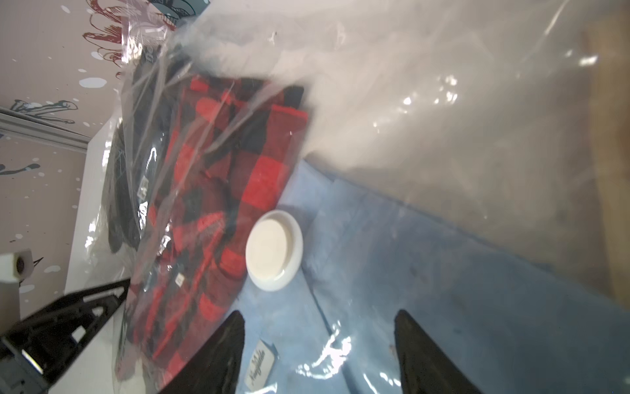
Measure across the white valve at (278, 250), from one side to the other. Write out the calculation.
True size: about 4.3 cm
Edge pixels: (245, 250), (303, 250)
Size in the image = 303 - 245 = 58 px
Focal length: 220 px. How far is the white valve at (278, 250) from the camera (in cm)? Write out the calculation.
Distance = focal length * true size / size in the image = 220 * 4.3 / 58 = 16.3 cm
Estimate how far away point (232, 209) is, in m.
0.19
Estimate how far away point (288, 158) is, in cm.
18.3
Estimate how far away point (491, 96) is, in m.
0.12
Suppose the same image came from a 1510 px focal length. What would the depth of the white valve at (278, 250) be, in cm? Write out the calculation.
Distance = focal length * true size / size in the image = 1510 * 4.3 / 58 = 111.9 cm
